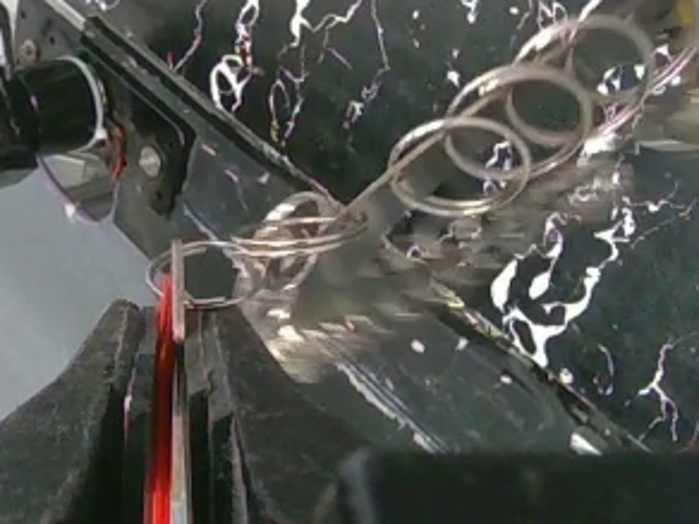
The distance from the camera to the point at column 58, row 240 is 72 centimeters.
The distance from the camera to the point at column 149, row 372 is 12 centimeters.
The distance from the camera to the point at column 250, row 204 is 56 centimeters.
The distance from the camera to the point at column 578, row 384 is 44 centimeters.
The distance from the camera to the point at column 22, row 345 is 82 centimeters.
